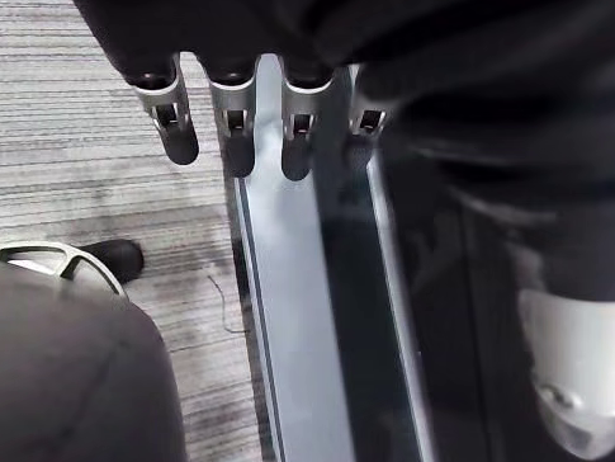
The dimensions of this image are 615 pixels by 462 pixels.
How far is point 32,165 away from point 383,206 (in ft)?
1.575

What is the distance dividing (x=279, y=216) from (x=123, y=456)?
40.1 centimetres

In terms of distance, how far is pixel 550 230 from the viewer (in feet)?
0.242

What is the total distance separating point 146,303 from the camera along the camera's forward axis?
1.793ft

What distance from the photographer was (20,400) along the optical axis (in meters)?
0.089

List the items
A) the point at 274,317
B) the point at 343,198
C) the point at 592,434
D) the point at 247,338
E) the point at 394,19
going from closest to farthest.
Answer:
the point at 394,19, the point at 592,434, the point at 274,317, the point at 343,198, the point at 247,338

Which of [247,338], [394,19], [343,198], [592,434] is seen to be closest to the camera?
[394,19]

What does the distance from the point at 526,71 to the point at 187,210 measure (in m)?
0.560

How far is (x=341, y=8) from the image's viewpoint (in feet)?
0.213

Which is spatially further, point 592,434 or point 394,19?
point 592,434

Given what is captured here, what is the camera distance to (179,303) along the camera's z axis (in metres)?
0.562

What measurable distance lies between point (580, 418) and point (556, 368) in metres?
0.016

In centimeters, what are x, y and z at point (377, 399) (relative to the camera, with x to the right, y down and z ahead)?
(9.4, 22.8, 51.4)

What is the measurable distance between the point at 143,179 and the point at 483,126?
0.562 metres

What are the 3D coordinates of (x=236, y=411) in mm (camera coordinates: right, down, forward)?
(-112, 286, 584)

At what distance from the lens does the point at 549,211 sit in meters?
0.071

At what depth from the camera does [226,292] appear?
0.587 meters

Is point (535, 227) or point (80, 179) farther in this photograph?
point (80, 179)

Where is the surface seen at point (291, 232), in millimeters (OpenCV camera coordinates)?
(-21, 3, 492)

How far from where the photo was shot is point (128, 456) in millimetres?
97

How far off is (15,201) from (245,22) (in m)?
0.572

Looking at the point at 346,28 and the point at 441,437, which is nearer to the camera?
the point at 346,28

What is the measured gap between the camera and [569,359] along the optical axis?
0.089 meters
